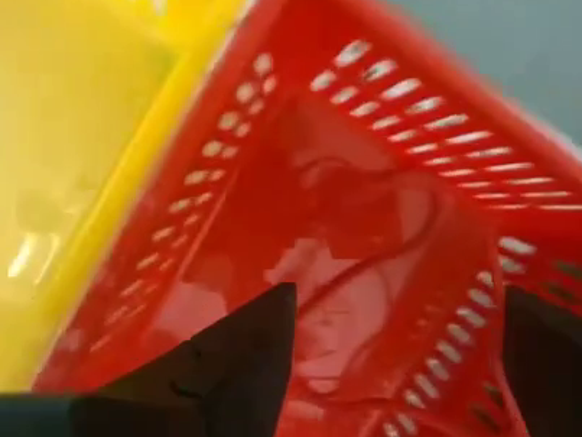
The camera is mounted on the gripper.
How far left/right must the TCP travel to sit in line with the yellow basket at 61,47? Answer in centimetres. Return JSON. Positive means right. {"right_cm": -9.0}
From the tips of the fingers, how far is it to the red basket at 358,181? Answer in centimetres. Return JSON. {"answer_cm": 5.5}
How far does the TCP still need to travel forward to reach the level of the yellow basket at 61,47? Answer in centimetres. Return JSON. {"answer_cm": 3.5}
